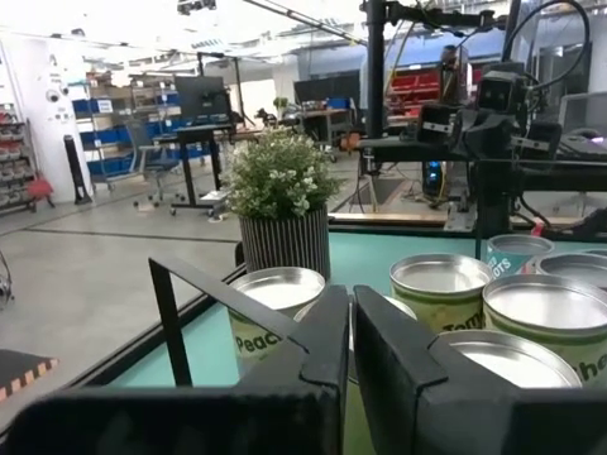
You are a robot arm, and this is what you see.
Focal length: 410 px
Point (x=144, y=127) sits 545 centimeters from the camera.
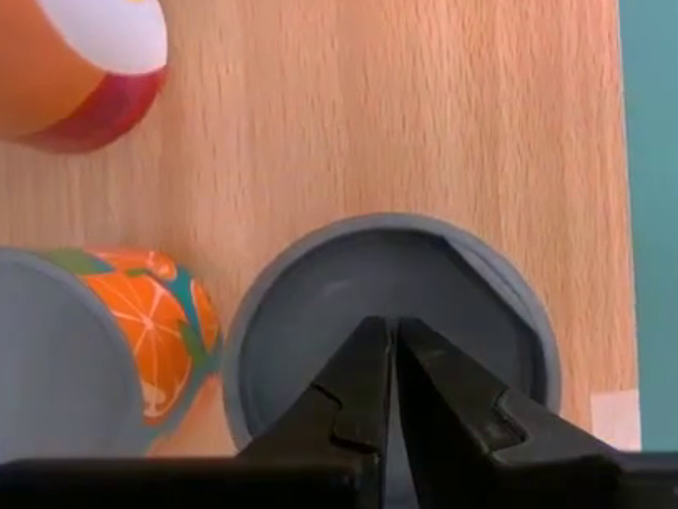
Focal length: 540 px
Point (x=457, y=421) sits 7 centimeters from the camera.
